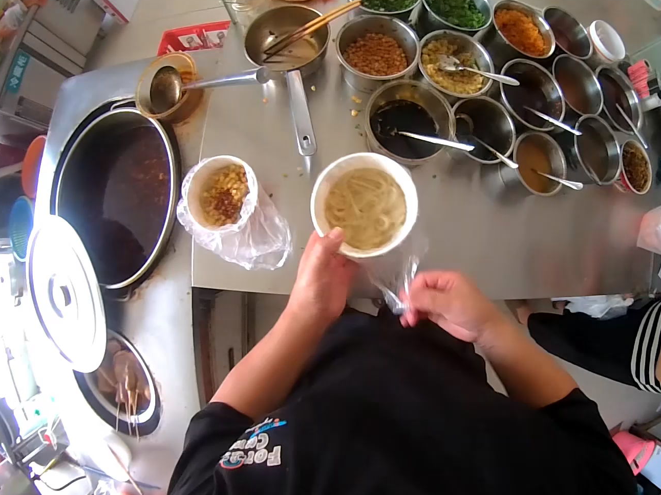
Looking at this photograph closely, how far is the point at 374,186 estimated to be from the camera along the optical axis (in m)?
0.412

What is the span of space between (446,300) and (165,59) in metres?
0.715

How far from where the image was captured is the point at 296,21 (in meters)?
0.511

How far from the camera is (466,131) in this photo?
0.557 m

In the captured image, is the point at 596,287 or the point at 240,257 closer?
the point at 240,257

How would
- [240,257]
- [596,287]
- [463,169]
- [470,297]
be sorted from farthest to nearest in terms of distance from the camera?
1. [596,287]
2. [463,169]
3. [240,257]
4. [470,297]

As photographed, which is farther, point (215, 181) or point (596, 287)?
point (596, 287)

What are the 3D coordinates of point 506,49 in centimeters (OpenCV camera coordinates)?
(36.5, -43.5, 50.6)

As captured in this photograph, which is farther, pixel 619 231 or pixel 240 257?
pixel 619 231

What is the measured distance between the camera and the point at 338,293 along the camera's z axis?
42.4cm

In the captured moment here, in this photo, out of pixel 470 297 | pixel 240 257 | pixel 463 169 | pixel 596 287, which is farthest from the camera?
pixel 596 287

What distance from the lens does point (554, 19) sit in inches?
18.05

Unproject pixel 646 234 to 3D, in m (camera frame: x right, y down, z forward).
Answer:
(0.815, -0.031, 0.511)

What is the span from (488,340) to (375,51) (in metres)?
0.563

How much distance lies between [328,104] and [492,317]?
54.8cm

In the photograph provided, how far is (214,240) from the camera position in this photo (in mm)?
477

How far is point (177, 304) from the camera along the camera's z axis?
0.616 m

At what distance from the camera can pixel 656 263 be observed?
0.546 meters

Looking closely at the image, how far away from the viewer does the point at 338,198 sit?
0.418 m

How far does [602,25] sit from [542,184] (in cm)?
50.0

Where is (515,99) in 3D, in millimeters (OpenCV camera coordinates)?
(403, -335, 561)

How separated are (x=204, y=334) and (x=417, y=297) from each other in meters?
0.711

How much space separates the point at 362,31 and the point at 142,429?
108.3 centimetres
